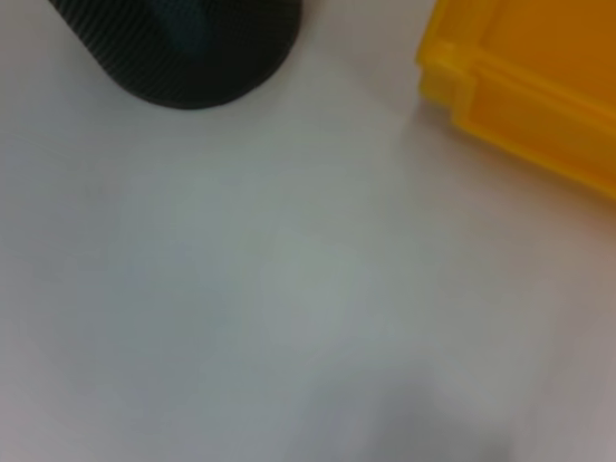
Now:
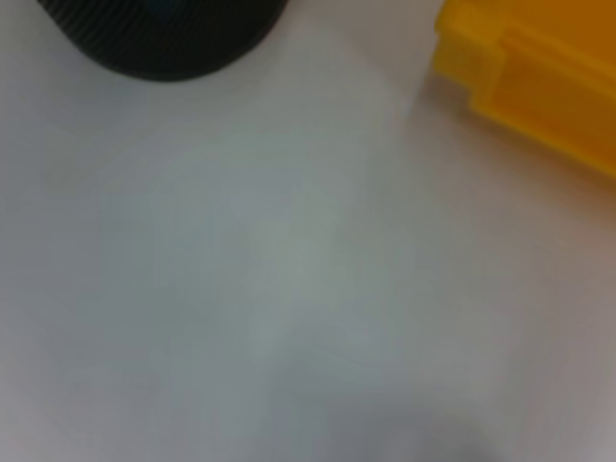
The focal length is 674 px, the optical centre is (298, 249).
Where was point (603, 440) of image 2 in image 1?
[581, 418]
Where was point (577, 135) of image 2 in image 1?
[545, 148]
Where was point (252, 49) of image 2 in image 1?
[266, 80]
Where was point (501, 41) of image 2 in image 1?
[471, 70]
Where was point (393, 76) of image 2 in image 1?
[389, 101]
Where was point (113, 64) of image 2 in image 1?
[147, 95]
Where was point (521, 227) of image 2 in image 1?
[505, 230]
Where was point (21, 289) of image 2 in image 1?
[69, 290]
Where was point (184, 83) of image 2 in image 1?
[208, 110]
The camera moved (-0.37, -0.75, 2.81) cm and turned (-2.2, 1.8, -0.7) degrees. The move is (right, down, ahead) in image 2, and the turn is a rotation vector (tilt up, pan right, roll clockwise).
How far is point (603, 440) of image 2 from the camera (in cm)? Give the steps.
In image 1: (581, 418)
Lens distortion: small
Corrected for the turn = (581, 418) rotated by (2.2, -1.8, 0.7) degrees = (552, 392)
Shift in x = 552 − 603 = -51 px
Pixels from centre = 552 − 298 = 254 px
Depth = (focal length × move right − pixels from centre × move ahead) ÷ shift = (674 × (-0.37) − 254 × 2.81) ÷ (-51) = (-249.38 − 713.74) ÷ (-51) = -963.12 ÷ (-51) = 18.9 cm
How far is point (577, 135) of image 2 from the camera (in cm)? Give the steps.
In image 1: (545, 148)
Lens distortion: small
Corrected for the turn = (545, 148) rotated by (2.2, -1.8, 0.7) degrees = (524, 126)
Shift in x = 524 − 577 = -53 px
Pixels from centre = 524 − 298 = 226 px
Depth = (focal length × move right − pixels from centre × move ahead) ÷ shift = (674 × (-0.37) − 226 × 2.81) ÷ (-53) = (-249.38 − 635.06) ÷ (-53) = -884.44 ÷ (-53) = 16.7 cm
